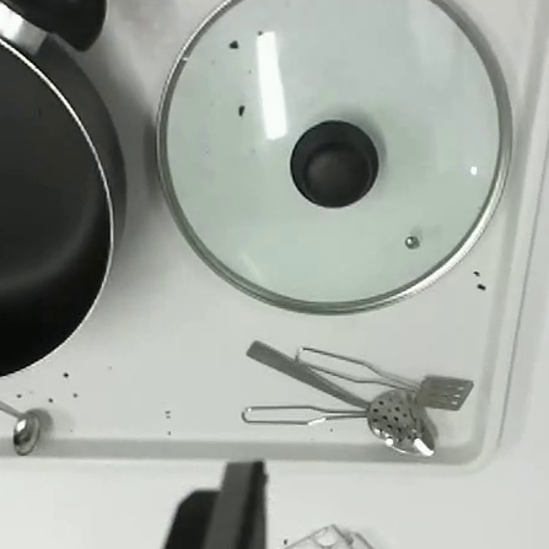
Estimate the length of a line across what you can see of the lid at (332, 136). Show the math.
Actual size ≈ 24.5 cm
Opposite edges: (178, 60), (489, 215)
Apparent size = √((489 - 178)² + (215 - 60)²) = 347 px
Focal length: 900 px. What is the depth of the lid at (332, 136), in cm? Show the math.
Distance = focal length × actual size / apparent size = 900 × 24.5 / 347 = 63.5 cm
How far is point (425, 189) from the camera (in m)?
0.655
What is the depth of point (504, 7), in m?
0.596
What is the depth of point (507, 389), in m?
0.715
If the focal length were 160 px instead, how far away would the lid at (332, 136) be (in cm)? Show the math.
Distance = focal length × actual size / apparent size = 160 × 24.5 / 347 = 11.3 cm
